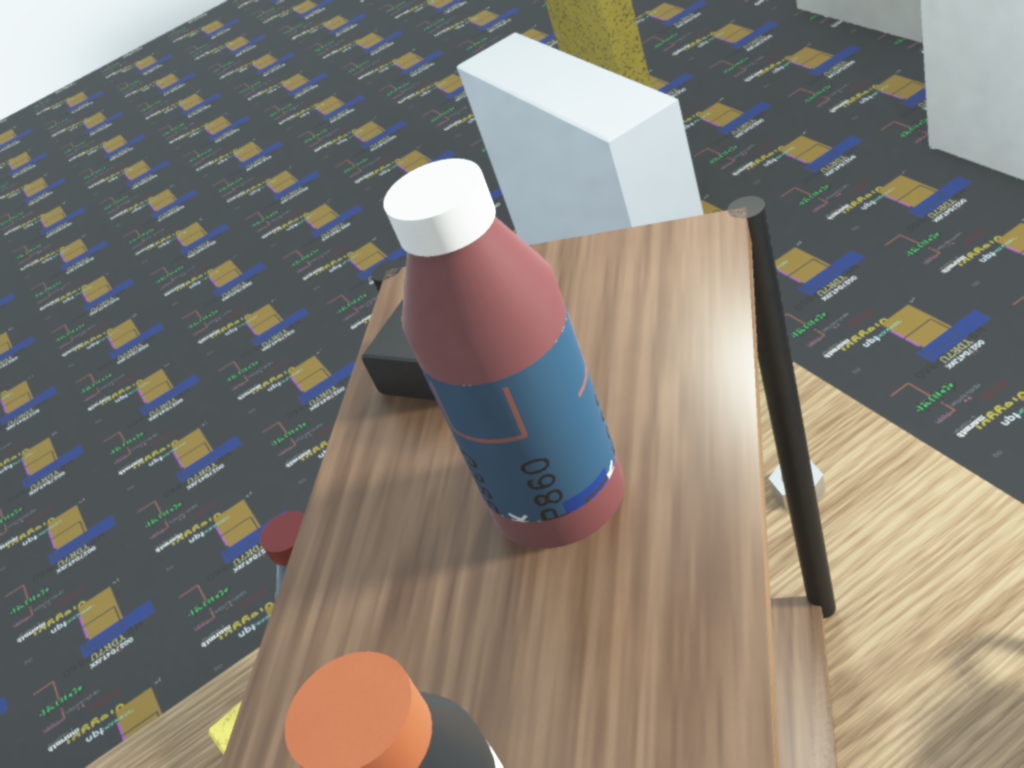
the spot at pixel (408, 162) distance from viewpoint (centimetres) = 308.6
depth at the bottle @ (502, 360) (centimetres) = 32.7
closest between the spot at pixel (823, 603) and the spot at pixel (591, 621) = spot at pixel (591, 621)
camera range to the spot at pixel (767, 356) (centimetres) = 54.7
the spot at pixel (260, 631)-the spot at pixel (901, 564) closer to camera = spot at pixel (901, 564)
